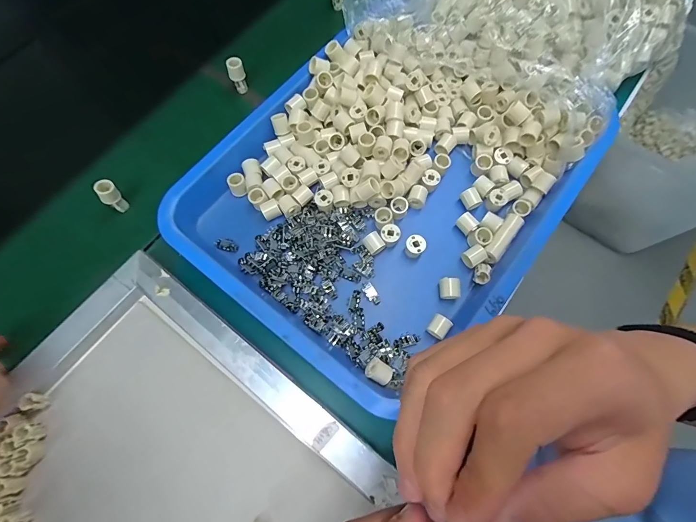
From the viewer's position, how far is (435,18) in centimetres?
43.9

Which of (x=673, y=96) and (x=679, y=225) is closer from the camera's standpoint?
(x=679, y=225)

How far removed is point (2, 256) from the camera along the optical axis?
43.6 cm

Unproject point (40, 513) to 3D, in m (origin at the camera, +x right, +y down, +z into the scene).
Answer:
(-0.273, 0.224, 0.308)

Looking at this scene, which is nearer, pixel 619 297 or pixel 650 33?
pixel 650 33

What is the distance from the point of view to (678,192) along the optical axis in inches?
34.10

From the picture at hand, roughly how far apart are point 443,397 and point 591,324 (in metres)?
1.207

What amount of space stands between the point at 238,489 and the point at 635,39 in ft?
2.071

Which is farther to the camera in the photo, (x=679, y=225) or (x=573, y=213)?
(x=573, y=213)

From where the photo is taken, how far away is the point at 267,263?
0.373m

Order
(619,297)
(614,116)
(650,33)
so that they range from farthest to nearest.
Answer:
(619,297)
(650,33)
(614,116)

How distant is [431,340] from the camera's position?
349 millimetres

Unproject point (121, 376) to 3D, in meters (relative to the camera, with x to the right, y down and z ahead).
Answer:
(-0.230, 0.118, 0.357)

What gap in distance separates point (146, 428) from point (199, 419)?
2.03 inches

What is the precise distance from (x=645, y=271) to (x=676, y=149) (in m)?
0.377

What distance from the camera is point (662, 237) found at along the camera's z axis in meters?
1.010

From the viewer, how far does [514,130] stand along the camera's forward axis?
15.45 inches

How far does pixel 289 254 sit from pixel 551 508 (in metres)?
0.300

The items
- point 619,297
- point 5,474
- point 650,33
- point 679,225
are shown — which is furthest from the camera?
point 619,297

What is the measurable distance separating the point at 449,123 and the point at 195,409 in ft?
1.376

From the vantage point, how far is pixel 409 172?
384 millimetres

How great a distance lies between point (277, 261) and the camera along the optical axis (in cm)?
37.2

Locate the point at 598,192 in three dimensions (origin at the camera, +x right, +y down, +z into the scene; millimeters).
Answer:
(708, -191, 1003)
